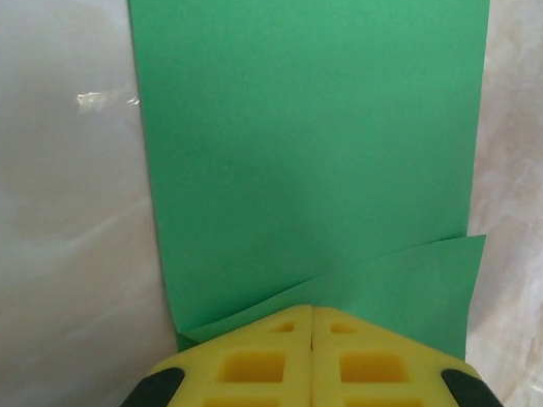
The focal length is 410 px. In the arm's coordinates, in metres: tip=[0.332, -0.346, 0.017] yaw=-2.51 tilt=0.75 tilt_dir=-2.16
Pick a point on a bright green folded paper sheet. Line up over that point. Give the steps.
Bright green folded paper sheet: at (307, 102)
Spot straight below the gripper: (307, 322)
Gap right in the image: about -0.001 m
Gap up in the image: about 0.051 m
Image right, in the arm's axes = (cos(yaw), sin(yaw)) = (cos(-2.51), sin(-2.51)) = (-0.807, -0.590)
Image up, in the arm's axes = (-sin(yaw), cos(yaw)) = (0.590, -0.807)
Move = gap right * image right + gap up * image up = -0.001 * (-0.807, -0.590) + 0.051 * (0.590, -0.807) = (0.031, -0.041) m
Goal = tip + move = (0.332, -0.346) + (0.031, -0.041) = (0.363, -0.387) m
Length of the move = sqrt(0.031^2 + (-0.041)^2) = 0.051 m
Lined up already (within 0.02 m)? 0.051 >= 0.02, so no
